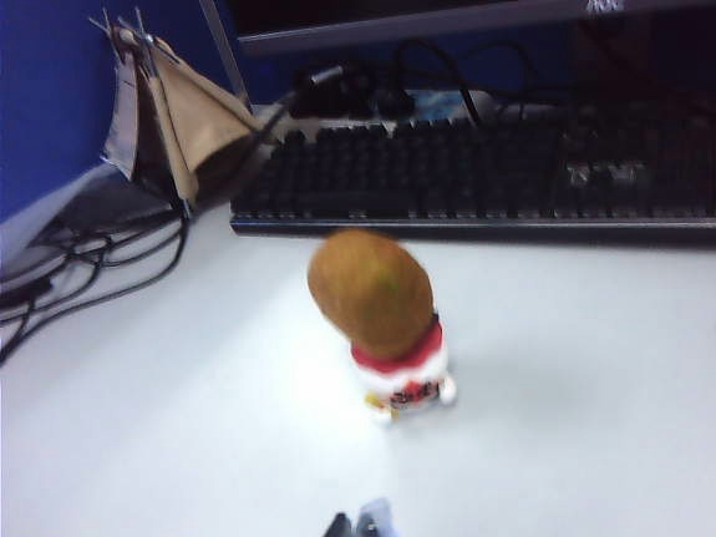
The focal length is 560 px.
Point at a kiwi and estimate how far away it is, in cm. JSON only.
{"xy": [366, 283], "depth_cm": 24.9}
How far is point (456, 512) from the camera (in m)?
0.27
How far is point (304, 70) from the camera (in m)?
0.58
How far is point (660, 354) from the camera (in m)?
0.32
